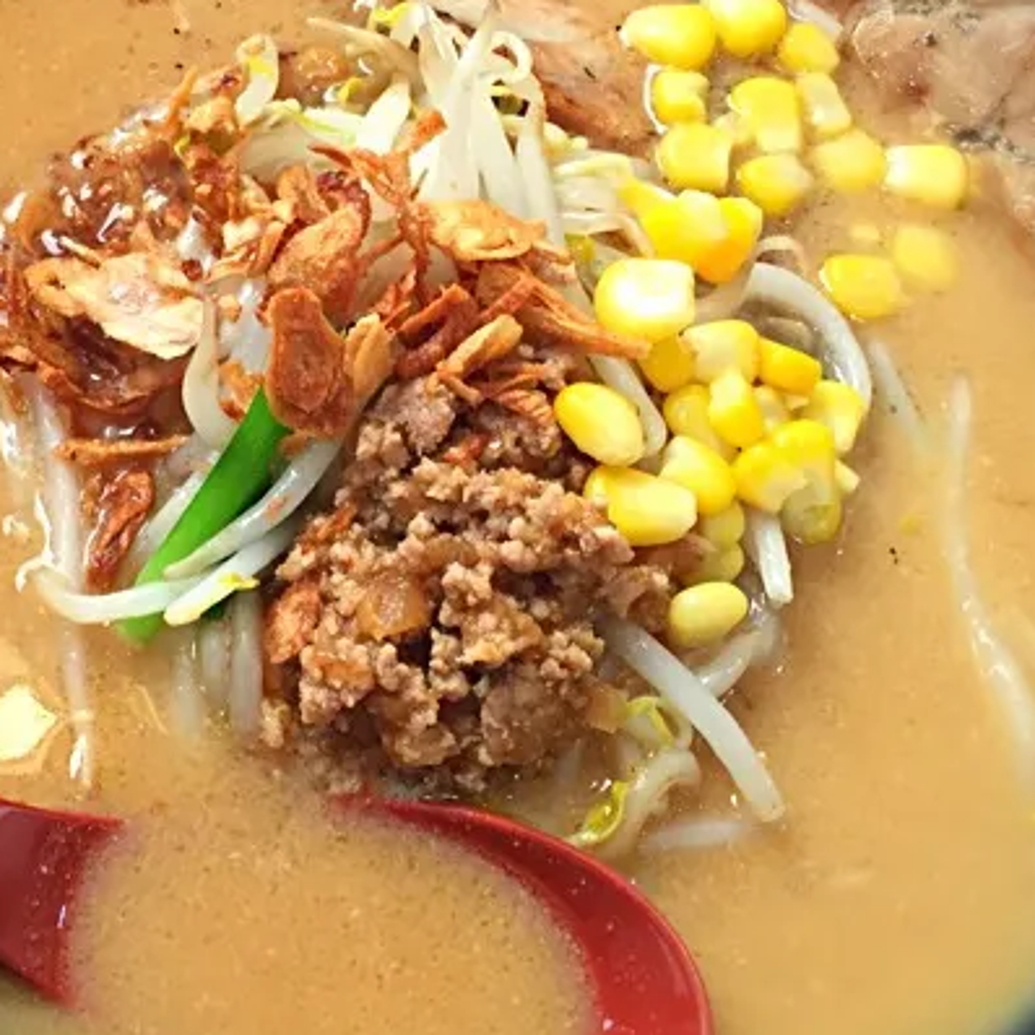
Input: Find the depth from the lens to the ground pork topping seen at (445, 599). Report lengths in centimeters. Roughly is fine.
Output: 24
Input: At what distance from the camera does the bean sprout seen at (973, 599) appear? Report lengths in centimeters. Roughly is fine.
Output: 26
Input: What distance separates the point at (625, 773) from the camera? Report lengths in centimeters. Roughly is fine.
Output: 25
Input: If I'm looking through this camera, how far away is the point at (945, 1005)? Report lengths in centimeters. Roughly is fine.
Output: 25
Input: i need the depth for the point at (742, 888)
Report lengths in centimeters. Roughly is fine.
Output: 25
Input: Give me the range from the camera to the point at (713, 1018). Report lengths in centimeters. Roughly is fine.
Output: 24
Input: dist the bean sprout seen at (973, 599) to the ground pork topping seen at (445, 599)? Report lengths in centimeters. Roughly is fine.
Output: 6
